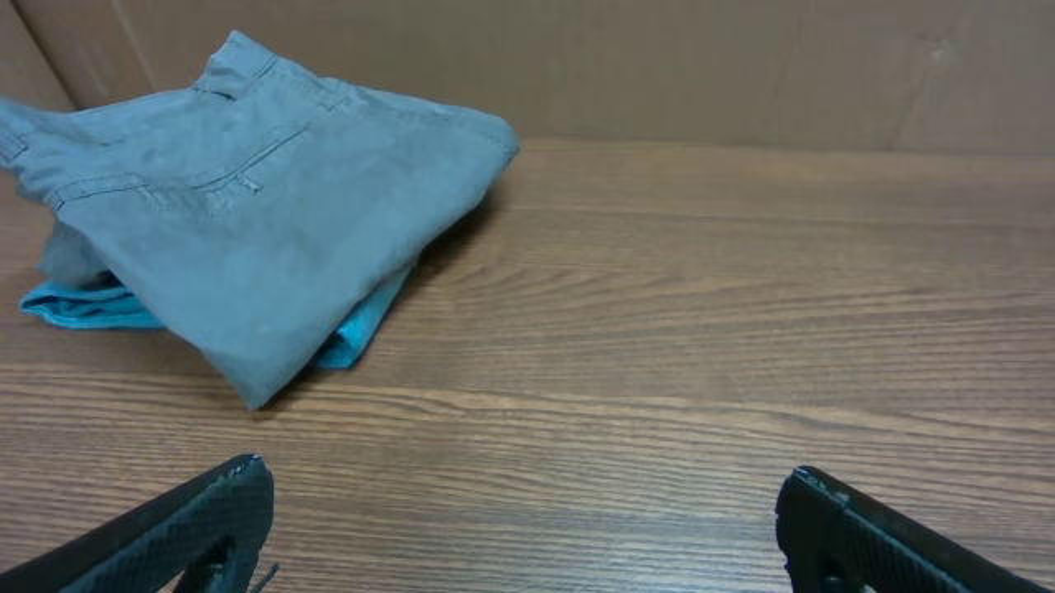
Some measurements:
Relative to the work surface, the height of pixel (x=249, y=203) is 6.9 centimeters.
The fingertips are 15.0 centimeters off the work surface.
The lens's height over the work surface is 23.7 centimeters.
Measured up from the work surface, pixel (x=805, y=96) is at 5.5 centimeters.
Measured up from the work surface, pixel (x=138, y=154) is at 9.1 centimeters.
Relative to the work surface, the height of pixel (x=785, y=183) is 0.0 centimeters.
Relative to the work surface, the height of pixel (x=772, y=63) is 8.6 centimeters.
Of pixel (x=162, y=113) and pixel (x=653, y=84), pixel (x=162, y=113) is higher.
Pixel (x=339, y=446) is 0.0 centimeters above the work surface.
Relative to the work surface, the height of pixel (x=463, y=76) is 6.0 centimeters.
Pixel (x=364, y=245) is 6.1 centimeters above the work surface.
